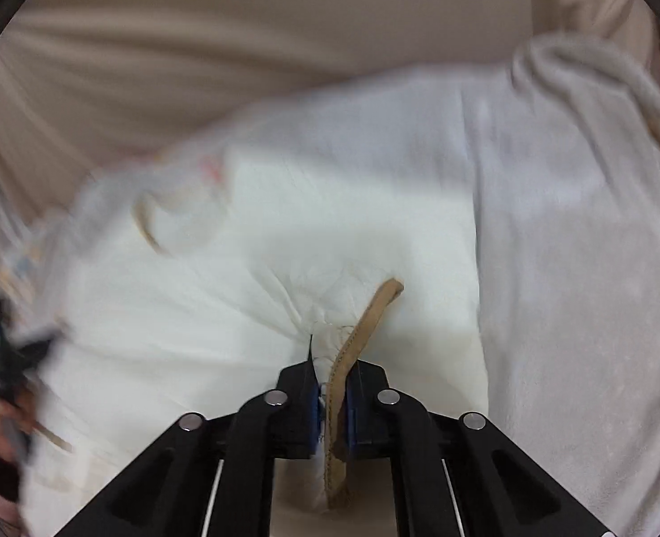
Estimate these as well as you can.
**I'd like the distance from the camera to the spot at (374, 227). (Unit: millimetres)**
That's 185mm.

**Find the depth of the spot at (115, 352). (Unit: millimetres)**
Close to 187mm.

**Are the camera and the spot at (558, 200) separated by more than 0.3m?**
Nope.

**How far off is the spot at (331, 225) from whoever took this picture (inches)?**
7.6in from the camera.

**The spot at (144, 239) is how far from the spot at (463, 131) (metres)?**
About 0.380m.

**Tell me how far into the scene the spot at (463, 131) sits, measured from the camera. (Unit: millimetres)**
Roughly 228mm.

